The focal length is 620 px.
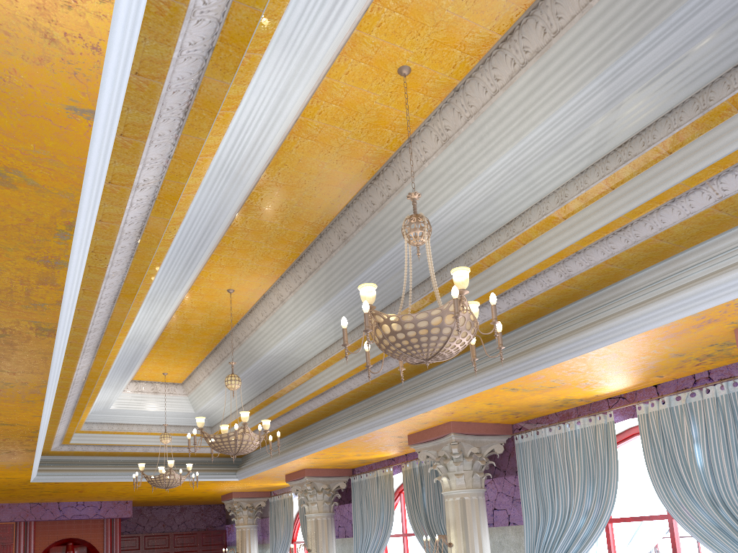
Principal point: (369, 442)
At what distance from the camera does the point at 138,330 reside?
291 inches

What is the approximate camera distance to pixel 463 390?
262 inches

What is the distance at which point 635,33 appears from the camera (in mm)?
3465

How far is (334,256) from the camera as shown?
21.0 feet

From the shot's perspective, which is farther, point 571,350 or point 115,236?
point 571,350

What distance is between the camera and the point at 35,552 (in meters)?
15.8

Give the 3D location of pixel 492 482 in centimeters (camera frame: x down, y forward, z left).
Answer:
(58, 895, -179)

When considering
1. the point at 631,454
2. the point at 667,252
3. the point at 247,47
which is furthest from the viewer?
the point at 631,454

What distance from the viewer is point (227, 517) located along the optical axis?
2020 centimetres

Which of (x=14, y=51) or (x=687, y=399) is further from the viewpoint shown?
(x=687, y=399)

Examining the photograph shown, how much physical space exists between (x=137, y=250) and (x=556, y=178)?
10.1 feet

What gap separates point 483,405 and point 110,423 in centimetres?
770

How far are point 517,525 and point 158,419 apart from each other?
7321 millimetres

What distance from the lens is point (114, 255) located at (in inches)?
167

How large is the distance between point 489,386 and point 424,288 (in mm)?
1199

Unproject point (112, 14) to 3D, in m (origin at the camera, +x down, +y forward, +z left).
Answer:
(-1.17, 1.69, 0.70)

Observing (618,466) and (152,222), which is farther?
(618,466)

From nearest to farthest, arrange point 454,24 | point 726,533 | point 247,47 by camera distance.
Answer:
point 247,47
point 454,24
point 726,533

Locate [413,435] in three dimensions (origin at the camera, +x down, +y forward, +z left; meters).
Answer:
(-0.09, 8.82, -0.63)

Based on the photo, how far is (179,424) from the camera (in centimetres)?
1234

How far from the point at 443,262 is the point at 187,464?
680 cm

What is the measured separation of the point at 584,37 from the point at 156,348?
24.9 feet

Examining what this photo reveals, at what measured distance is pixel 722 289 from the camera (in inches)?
166
